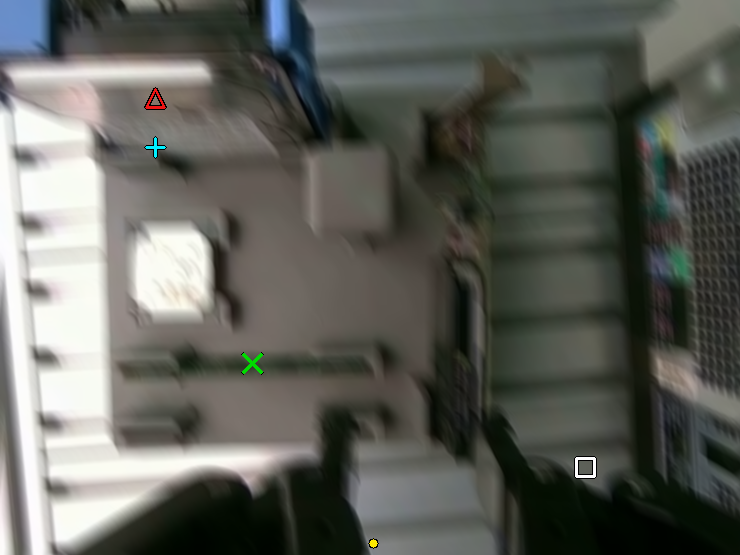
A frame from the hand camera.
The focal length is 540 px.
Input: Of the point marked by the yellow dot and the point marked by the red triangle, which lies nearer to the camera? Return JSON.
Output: {"result": "point marked by the red triangle"}
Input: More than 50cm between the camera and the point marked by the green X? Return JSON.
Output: {"result": false}
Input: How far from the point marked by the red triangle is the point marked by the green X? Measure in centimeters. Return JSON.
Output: {"result_cm": 16.0}
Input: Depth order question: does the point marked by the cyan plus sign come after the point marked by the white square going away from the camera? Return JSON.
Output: {"result": false}
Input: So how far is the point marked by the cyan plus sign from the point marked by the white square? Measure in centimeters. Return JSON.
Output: {"result_cm": 30.2}
